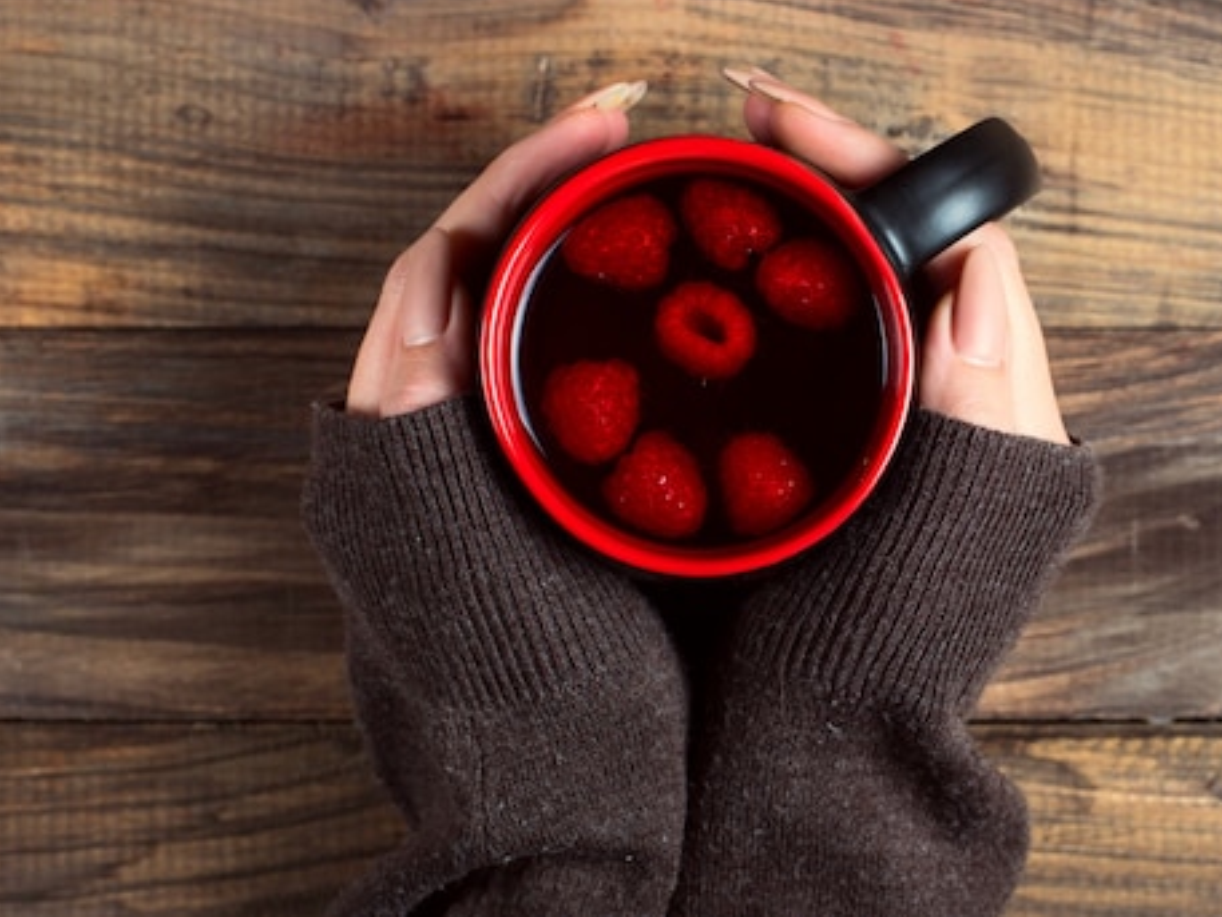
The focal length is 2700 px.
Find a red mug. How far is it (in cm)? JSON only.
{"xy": [720, 340], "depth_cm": 54.9}
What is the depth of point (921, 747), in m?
0.591
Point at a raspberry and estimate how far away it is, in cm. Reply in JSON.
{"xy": [624, 241], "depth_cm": 54.9}
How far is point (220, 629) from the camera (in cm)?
64.0
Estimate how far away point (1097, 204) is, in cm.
63.6
